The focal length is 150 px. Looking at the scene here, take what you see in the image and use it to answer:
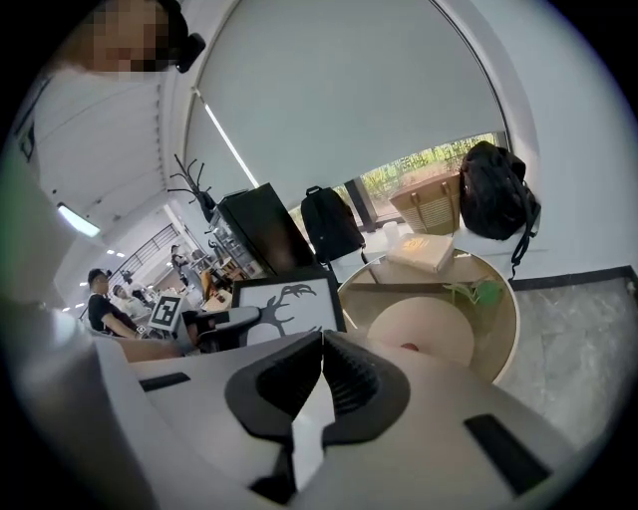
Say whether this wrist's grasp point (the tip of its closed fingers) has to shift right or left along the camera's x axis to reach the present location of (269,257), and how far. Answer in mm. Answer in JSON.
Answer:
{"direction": "left", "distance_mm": 308}

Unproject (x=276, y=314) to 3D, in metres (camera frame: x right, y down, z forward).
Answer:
(-0.086, 0.115, 0.280)

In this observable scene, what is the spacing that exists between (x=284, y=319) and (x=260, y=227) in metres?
0.74

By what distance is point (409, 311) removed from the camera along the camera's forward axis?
1.931 ft

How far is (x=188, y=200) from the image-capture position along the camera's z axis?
96.17 inches

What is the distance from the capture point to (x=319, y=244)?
3.366 feet

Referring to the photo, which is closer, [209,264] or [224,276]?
[224,276]

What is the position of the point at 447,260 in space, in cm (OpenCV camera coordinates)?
(44.6, 1.5, 44.0)

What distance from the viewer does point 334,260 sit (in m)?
1.13

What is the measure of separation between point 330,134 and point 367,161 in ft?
0.92

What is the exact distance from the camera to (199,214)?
2.52 meters

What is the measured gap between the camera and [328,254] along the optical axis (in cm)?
102.3

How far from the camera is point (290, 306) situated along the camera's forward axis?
292 millimetres

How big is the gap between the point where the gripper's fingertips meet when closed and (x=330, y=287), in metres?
0.21

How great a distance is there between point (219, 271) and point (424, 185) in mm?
3203

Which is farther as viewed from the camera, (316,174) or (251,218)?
(316,174)

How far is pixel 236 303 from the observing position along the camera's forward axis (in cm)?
27.9

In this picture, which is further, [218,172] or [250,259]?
[218,172]

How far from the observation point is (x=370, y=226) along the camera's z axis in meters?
1.07

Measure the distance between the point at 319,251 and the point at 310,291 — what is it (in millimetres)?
738

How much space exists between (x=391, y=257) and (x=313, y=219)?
596 millimetres

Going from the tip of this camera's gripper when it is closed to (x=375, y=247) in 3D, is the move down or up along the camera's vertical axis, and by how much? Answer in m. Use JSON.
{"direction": "up", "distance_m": 0.107}

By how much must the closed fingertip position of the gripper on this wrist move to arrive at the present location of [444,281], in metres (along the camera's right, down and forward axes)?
(0.427, 0.033, 0.319)

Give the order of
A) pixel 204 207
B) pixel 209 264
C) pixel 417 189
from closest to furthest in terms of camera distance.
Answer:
pixel 417 189, pixel 204 207, pixel 209 264

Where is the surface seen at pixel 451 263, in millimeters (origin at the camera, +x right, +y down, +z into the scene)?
(470, 26, 444)

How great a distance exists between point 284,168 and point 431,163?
1.08m

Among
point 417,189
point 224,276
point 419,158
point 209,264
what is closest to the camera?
point 417,189
